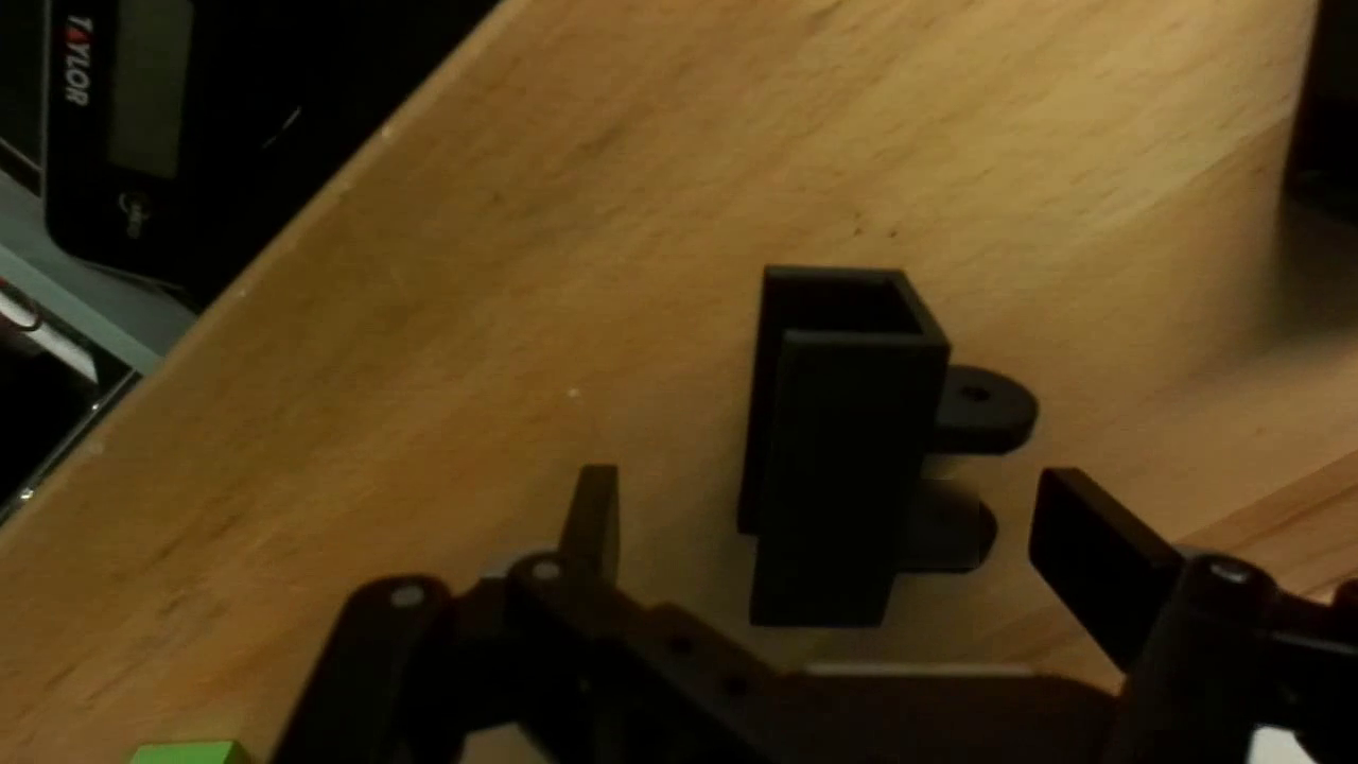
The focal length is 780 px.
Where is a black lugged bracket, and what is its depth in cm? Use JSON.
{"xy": [865, 404], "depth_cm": 14.4}
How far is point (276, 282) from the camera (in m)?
0.172
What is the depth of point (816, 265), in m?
0.171
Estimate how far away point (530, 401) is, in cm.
18.9
